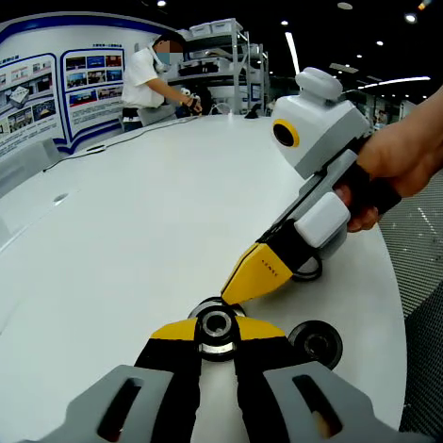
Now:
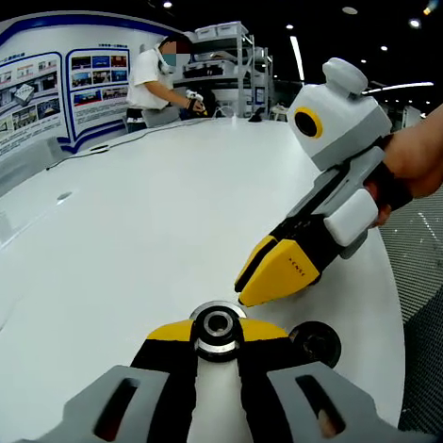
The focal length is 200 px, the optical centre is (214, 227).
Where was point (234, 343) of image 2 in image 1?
[232, 343]
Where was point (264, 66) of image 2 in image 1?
[259, 62]
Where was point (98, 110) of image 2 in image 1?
[94, 110]
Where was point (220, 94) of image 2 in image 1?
[215, 92]
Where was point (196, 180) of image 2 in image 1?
[193, 179]
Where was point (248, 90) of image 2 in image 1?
[244, 86]
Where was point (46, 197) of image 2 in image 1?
[43, 199]
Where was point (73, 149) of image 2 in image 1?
[69, 150]
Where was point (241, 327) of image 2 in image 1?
[238, 326]
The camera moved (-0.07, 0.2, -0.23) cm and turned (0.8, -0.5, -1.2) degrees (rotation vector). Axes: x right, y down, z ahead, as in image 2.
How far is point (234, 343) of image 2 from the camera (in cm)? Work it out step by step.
In image 1: (232, 343)
Lens distortion: too large to triangulate
Depth ≈ 11.5 cm
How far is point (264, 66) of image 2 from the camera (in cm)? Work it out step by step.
In image 1: (259, 62)
Lens distortion: too large to triangulate
Depth ≈ 261.3 cm
